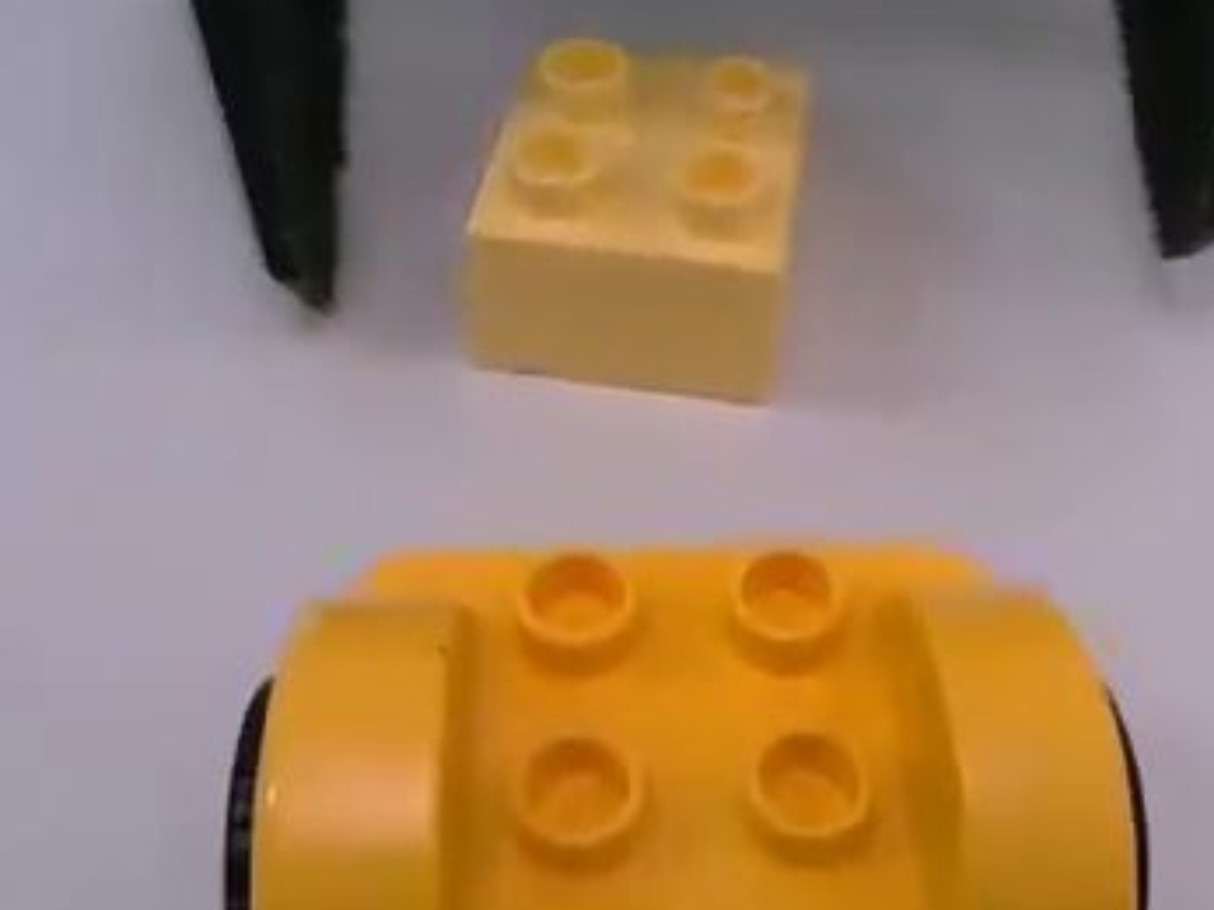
| the block at pixel (x=638, y=194) measured width | 0.032 meters |
| camera-to-block at pixel (x=638, y=194) distance | 0.139 meters |
